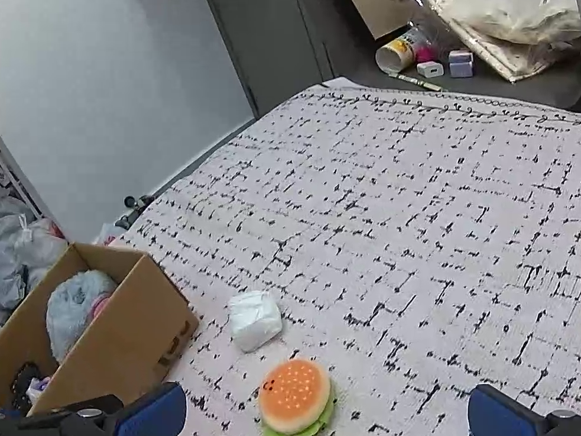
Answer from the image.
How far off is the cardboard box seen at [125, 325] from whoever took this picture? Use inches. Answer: It's roughly 13 in from the lens.
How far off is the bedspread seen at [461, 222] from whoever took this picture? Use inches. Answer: It's roughly 16 in from the lens.
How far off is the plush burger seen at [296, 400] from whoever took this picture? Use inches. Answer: It's roughly 11 in from the lens.
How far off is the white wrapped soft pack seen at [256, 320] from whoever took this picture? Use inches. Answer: It's roughly 14 in from the lens.
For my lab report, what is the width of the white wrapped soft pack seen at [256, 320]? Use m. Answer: That'd be about 0.04 m.
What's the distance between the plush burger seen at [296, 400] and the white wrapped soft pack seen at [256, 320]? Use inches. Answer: About 4 in, straight-line.
